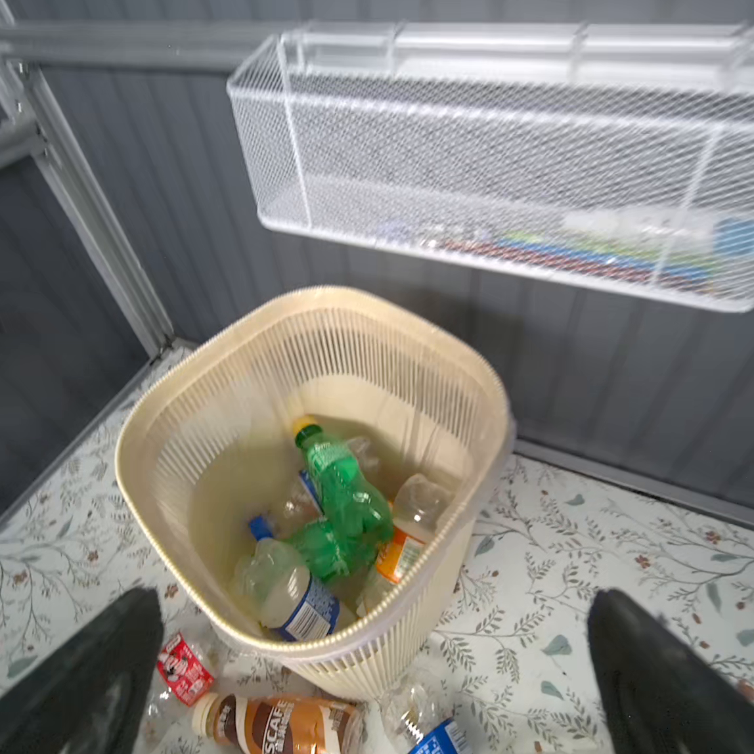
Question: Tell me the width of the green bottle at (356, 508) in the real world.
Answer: 4.8 cm

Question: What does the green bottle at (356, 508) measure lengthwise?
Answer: 15.1 cm

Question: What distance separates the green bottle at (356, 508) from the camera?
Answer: 42.2 cm

